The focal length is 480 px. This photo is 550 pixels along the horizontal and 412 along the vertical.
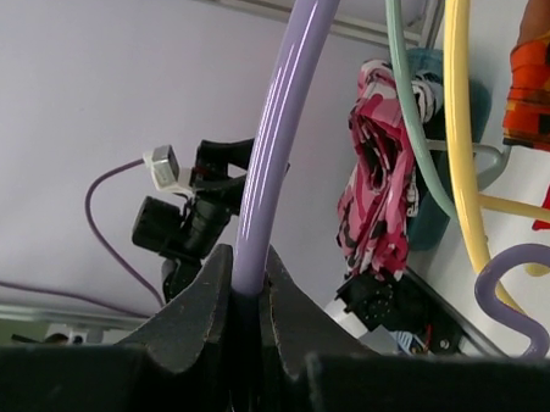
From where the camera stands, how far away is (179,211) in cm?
68.9

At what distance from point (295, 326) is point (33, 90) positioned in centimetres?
92.9

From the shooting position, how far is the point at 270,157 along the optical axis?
9.2cm

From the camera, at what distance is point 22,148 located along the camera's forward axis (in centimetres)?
89.1

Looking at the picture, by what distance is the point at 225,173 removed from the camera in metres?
0.687

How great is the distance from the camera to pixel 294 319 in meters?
0.086

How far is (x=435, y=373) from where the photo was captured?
0.034 m

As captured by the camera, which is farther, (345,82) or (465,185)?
(345,82)

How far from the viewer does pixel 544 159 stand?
2.127 feet

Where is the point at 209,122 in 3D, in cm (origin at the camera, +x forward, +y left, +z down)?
(95.0, 13.2, -16.8)

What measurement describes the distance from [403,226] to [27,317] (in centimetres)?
77.6

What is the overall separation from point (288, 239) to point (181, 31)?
49.8 cm

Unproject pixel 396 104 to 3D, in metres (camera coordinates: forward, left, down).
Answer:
(0.686, -0.175, -0.147)

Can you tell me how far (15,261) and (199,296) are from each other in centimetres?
101.5

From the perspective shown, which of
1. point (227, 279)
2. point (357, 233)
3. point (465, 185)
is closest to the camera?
point (227, 279)

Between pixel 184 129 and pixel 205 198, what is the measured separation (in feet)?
1.114

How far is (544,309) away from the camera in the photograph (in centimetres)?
61.9

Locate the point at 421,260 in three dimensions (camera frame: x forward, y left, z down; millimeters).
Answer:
(887, -267, 98)

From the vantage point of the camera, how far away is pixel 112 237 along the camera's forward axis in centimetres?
98.9

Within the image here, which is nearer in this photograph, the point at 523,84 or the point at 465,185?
the point at 465,185

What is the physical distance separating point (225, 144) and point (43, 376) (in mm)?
674

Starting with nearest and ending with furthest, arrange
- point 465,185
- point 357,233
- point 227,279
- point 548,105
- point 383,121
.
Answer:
1. point 227,279
2. point 465,185
3. point 548,105
4. point 383,121
5. point 357,233

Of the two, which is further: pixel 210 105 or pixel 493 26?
pixel 210 105
